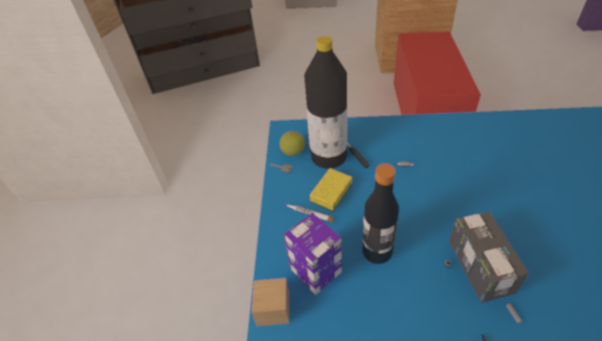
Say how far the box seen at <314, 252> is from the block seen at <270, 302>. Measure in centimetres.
11.0
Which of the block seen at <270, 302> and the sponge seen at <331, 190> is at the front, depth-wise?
block
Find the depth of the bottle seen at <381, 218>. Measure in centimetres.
67.7
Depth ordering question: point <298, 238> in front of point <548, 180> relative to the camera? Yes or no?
Yes.
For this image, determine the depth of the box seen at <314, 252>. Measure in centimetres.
67.8
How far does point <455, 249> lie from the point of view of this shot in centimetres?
77.3
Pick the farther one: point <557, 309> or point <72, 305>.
point <72, 305>
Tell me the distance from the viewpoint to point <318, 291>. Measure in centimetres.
75.0
